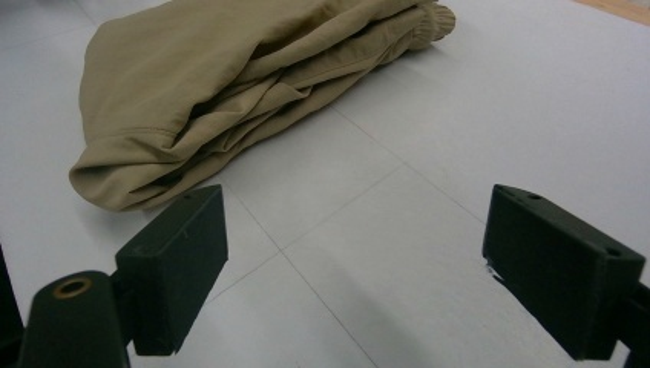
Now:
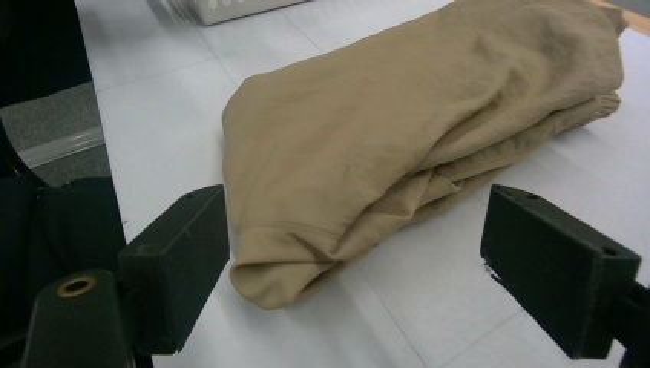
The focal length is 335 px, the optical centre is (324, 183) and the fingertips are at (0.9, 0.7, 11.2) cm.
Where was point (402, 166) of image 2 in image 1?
[227, 66]
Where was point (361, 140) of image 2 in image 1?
[200, 56]
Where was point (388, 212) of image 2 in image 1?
[222, 110]
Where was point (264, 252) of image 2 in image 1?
[102, 155]
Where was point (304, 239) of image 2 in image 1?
[142, 141]
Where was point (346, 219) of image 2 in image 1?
[176, 116]
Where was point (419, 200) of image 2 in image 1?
[256, 101]
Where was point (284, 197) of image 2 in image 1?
[125, 111]
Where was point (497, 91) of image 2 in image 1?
[325, 3]
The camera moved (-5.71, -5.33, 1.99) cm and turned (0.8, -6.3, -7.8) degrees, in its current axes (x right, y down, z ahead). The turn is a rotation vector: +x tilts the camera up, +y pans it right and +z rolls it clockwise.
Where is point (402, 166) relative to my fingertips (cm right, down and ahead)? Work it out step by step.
Same point in image 1: (227, 66)
Lens distortion: small
Without the rotation = (227, 66) rotated by (-0.8, 6.3, 7.8) degrees = (282, 65)
Shift in x = 282 - 402 = -120 px
Pixels from centre = 282 - 324 = -42 px
Depth = (focal length · move right - pixels from centre · move ahead) / shift = (335 · (-5.71) - (-42) · 1.99) / (-120) = (-1912.85 - (-83.58)) / (-120) = -1829.27 / (-120) = 15.2 cm
Right of the camera = (x - centre x) · depth / focal length = (402 - 324) · 15.2 / 335 = 3.5 cm
Down from the camera = (y - centre y) · depth / focal length = (166 - 183) · 15.2 / 335 = -0.8 cm
Offset = (right, down, depth) - fingertips = (3.5, -0.8, 15.2) - (0.9, 0.7, 11.2) = (2.6, -1.5, 4.0) cm
If I closed now, would that point be between the fingertips? no
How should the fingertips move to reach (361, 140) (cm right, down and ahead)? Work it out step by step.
Same point in image 1: (200, 56)
Lens distortion: small
Without the rotation = (200, 56) rotated by (-0.8, 6.3, 7.8) degrees = (258, 52)
Shift in x = 258 - 361 = -103 px
Pixels from centre = 258 - 324 = -66 px
Depth = (focal length · move right - pixels from centre · move ahead) / shift = (335 · (-5.71) - (-66) · 1.99) / (-103) = (-1912.85 - (-131.34)) / (-103) = -1781.51 / (-103) = 17.3 cm
Right of the camera = (x - centre x) · depth / focal length = (361 - 324) · 17.3 / 335 = 1.9 cm
Down from the camera = (y - centre y) · depth / focal length = (140 - 183) · 17.3 / 335 = -2.2 cm
Offset = (right, down, depth) - fingertips = (1.9, -2.2, 17.3) - (0.9, 0.7, 11.2) = (1.0, -2.9, 6.1) cm
If I closed now, would that point be between the fingertips? no
